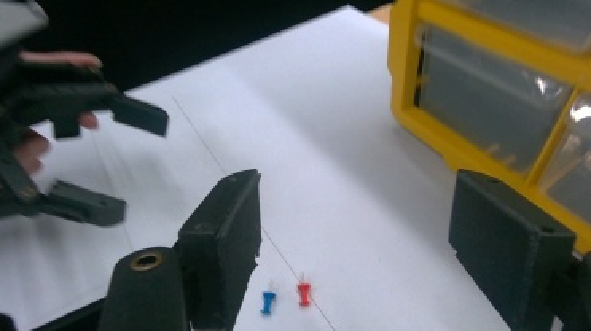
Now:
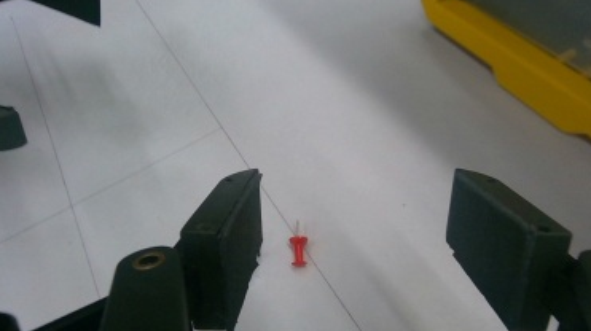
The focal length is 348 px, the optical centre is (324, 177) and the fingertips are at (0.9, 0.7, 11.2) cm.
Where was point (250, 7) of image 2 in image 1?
[265, 109]
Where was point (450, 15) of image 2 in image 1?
[410, 120]
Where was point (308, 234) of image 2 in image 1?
[311, 282]
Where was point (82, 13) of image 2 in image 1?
[151, 127]
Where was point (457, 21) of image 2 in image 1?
[416, 124]
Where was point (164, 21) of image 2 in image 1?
[201, 123]
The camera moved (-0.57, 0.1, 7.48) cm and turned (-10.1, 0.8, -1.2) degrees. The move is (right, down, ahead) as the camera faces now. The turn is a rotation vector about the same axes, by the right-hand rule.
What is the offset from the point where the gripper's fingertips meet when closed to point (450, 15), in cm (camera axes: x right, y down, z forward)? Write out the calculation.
In image 1: (410, 120)
Lens distortion: small
With the camera's turn undone = (410, 120) rotated by (10.1, -0.8, 1.2) degrees = (411, 57)
Disparity in y = 57 - 15 = 42 px
Pixels from centre = 57 - 177 = -120 px
Depth = (focal length * move down - pixels from centre * move ahead) / disparity = (348 * 0.1 - (-120) * 7.48) / 42 = (34.8 - (-897.6)) / 42 = 932.4 / 42 = 22.2 cm
Right of the camera ≈ 8.1 cm
Down from the camera ≈ -10.5 cm
Offset = (right, down, depth) - fingertips = (8.1, -10.5, 22.2) - (0.9, 0.7, 11.2) = (7.2, -11.2, 11.0) cm
Would closing now pinch that exact spot? no
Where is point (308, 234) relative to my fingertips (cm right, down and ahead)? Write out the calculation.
In image 1: (311, 282)
Lens distortion: small
With the camera's turn undone = (311, 282) rotated by (10.1, -0.8, 1.2) degrees = (305, 218)
Disparity in y = 218 - 234 = -16 px
Pixels from centre = 218 - 177 = 41 px
Depth = (focal length * move down - pixels from centre * move ahead) / disparity = (348 * 0.1 - 41 * 7.48) / (-16) = (34.8 - 306.68) / (-16) = -271.88 / (-16) = 17.0 cm
Right of the camera = (x - centre x) * depth / focal length = (308 - 324) * 17.0 / 348 = -0.8 cm
Down from the camera = (y - centre y) * depth / focal length = (234 - 177) * 17.0 / 348 = 2.8 cm
Offset = (right, down, depth) - fingertips = (-0.8, 2.8, 17.0) - (0.9, 0.7, 11.2) = (-1.7, 2.1, 5.8) cm
Would closing now pinch that exact spot? no
